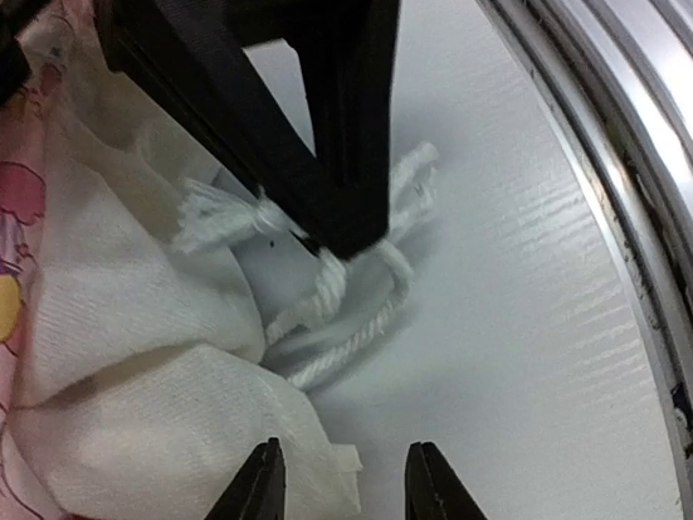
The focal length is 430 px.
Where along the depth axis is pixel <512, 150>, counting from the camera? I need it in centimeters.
Approximately 16.2cm.
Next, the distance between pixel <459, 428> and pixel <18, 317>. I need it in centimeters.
Best guess: 15.5cm.
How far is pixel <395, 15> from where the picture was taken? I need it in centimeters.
That's 8.8cm.
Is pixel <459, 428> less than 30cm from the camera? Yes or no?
Yes
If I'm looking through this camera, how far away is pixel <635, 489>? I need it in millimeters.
Depth: 129mm.
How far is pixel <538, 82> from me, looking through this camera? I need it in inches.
I'd say 6.3in.
